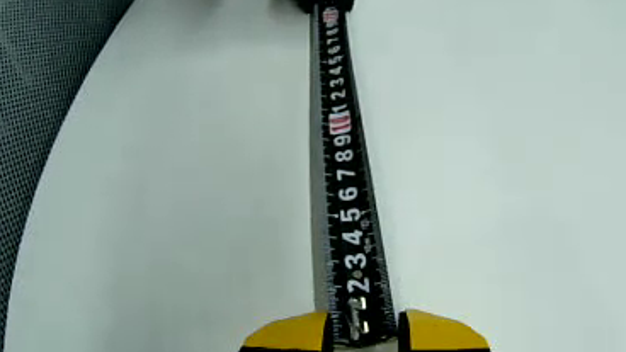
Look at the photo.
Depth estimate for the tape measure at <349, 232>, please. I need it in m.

0.143 metres, roughly.

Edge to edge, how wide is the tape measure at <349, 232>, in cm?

It measures about 2.5 centimetres.

